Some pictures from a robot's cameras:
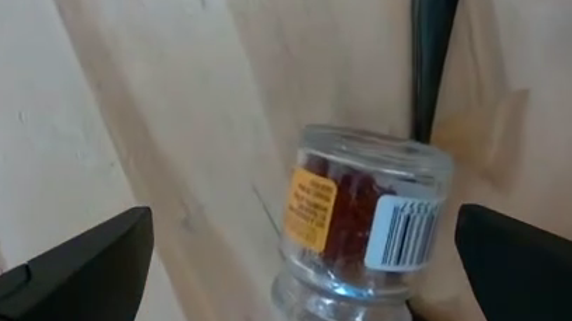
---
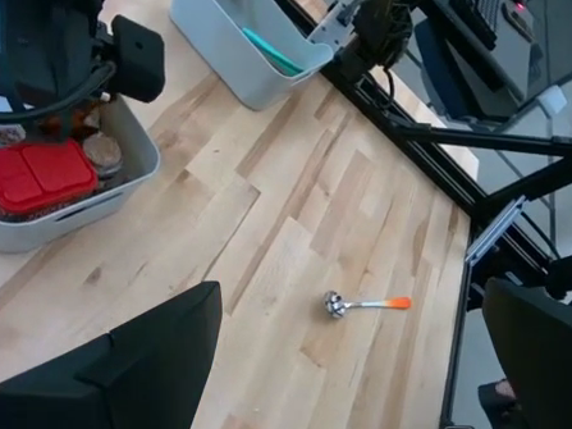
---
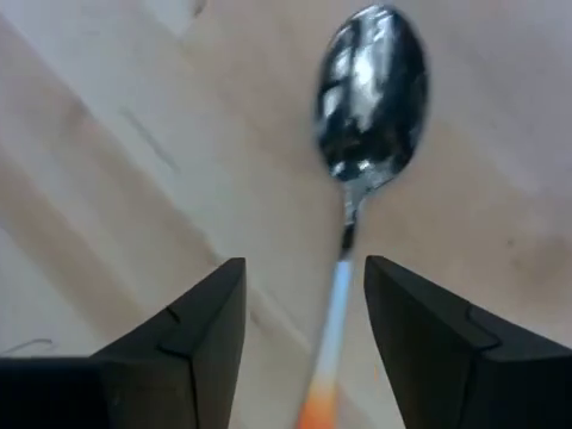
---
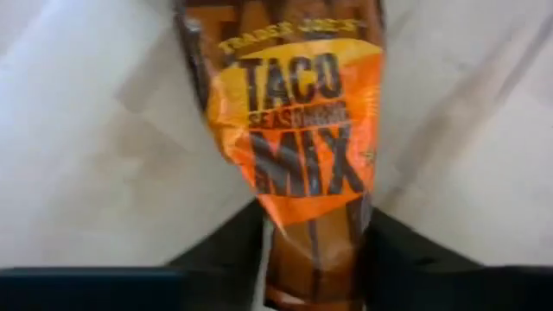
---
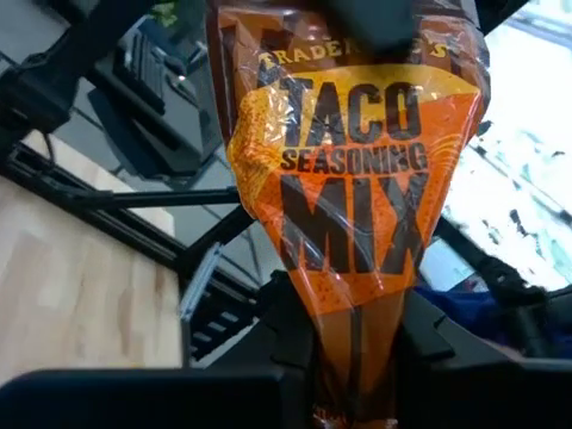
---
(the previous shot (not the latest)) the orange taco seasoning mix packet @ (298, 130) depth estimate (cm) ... 8.1
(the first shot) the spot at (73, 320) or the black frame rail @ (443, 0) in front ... spot at (73, 320)
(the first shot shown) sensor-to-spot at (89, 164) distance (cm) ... 13.3
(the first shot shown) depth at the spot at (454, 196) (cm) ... 15.4
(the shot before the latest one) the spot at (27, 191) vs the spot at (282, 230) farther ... spot at (27, 191)
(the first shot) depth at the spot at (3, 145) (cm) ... 12.8
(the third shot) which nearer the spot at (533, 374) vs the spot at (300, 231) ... spot at (533, 374)
